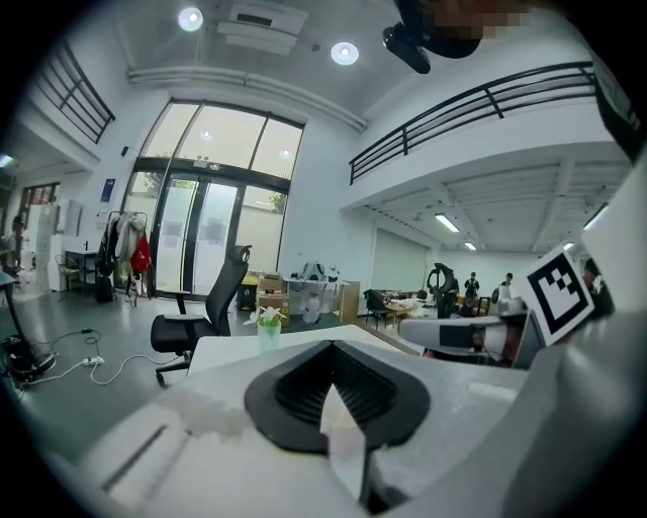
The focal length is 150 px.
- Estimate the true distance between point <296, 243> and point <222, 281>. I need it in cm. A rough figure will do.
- 192 centimetres
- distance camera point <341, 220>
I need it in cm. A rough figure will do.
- 333 centimetres
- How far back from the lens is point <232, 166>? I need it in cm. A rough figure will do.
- 252 centimetres
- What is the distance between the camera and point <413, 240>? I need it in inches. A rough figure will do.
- 177 inches
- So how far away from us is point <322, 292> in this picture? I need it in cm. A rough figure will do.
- 280 centimetres
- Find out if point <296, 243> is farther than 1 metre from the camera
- yes
